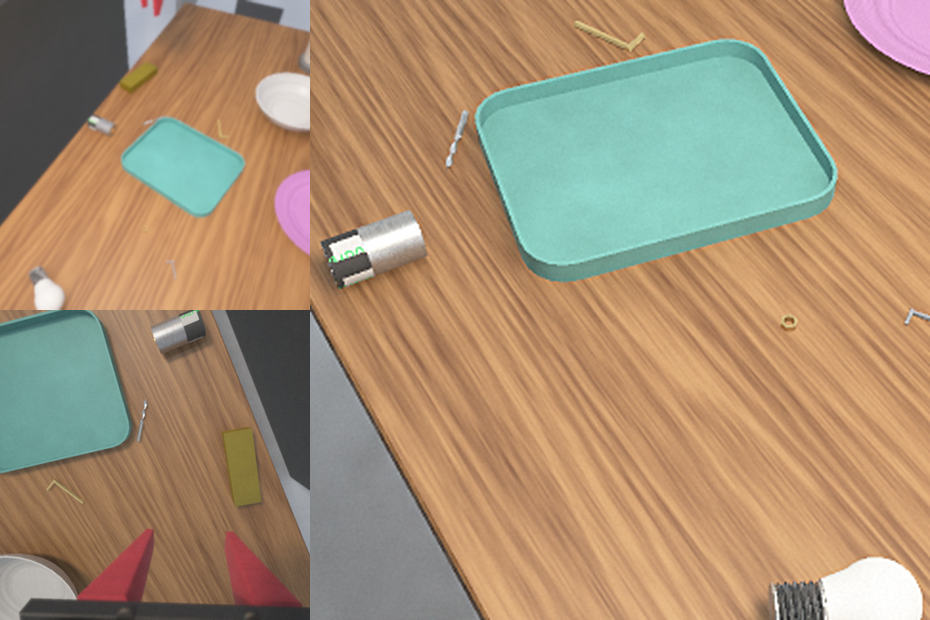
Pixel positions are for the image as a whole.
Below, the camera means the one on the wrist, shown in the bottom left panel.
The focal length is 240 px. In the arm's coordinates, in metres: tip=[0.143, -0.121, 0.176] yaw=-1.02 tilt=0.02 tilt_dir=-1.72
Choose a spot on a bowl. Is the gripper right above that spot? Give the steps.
Bowl: pixel (19, 584)
Spot straight below the gripper: (187, 451)
Error right in the picture ≈ -0.276 m
Error up in the picture ≈ -0.235 m
Picture right, in the arm's axes = (cos(yaw), sin(yaw)) = (cos(-1.02), sin(-1.02)) = (0.523, -0.852)
Picture up, in the arm's axes = (-sin(yaw), cos(yaw)) = (0.852, 0.523)
Move = error right × picture right + error up × picture up = -0.276 × (0.523, -0.852) + (-0.235) × (0.852, 0.523) = (-0.345, 0.112) m
Goal = tip + move = (0.143, -0.121) + (-0.345, 0.112) = (-0.202, -0.009) m
Length of the move = √((-0.345)² + 0.112²) = 0.363 m
Lined up (within 0.02 m)? 0.363 ≥ 0.02, so no
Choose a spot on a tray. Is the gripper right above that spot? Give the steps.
Tray: pixel (48, 390)
Spot straight below the gripper: (187, 451)
Error right in the picture ≈ -0.193 m
Error up in the picture ≈ 0.079 m
Picture right, in the arm's axes = (cos(yaw), sin(yaw)) = (cos(-1.02), sin(-1.02)) = (0.523, -0.852)
Picture up, in the arm's axes = (-sin(yaw), cos(yaw)) = (0.852, 0.523)
Move = error right × picture right + error up × picture up = -0.193 × (0.523, -0.852) + 0.079 × (0.852, 0.523) = (-0.034, 0.206) m
Goal = tip + move = (0.143, -0.121) + (-0.034, 0.206) = (0.109, 0.085) m
Length of the move = √((-0.034)² + 0.206²) = 0.209 m
Lined up (within 0.02 m)? 0.209 ≥ 0.02, so no
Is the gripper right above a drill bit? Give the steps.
Drill bit: pixel (141, 421)
Spot straight below the gripper: (187, 451)
Error right in the picture ≈ -0.066 m
Error up in the picture ≈ 0.041 m
Picture right, in the arm's axes = (cos(yaw), sin(yaw)) = (cos(-1.02), sin(-1.02)) = (0.523, -0.852)
Picture up, in the arm's axes = (-sin(yaw), cos(yaw)) = (0.852, 0.523)
Move = error right × picture right + error up × picture up = -0.066 × (0.523, -0.852) + 0.041 × (0.852, 0.523) = (0.000, 0.078) m
Goal = tip + move = (0.143, -0.121) + (0.000, 0.078) = (0.143, -0.043) m
Length of the move = √(0.000² + 0.078²) = 0.078 m
Lined up (within 0.02 m)? 0.078 ≥ 0.02, so no
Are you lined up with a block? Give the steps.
Block: pixel (241, 466)
Spot straight below the gripper: (187, 451)
Error right in the picture ≈ 0.077 m
Error up in the picture ≈ -0.014 m
Picture right, in the arm's axes = (cos(yaw), sin(yaw)) = (cos(-1.02), sin(-1.02)) = (0.523, -0.852)
Picture up, in the arm's axes = (-sin(yaw), cos(yaw)) = (0.852, 0.523)
Move = error right × picture right + error up × picture up = 0.077 × (0.523, -0.852) + (-0.014) × (0.852, 0.523) = (0.028, -0.073) m
Goal = tip + move = (0.143, -0.121) + (0.028, -0.073) = (0.171, -0.194) m
Length of the move = √(0.028² + (-0.073)²) = 0.078 m
Lined up (within 0.02 m)? 0.078 ≥ 0.02, so no
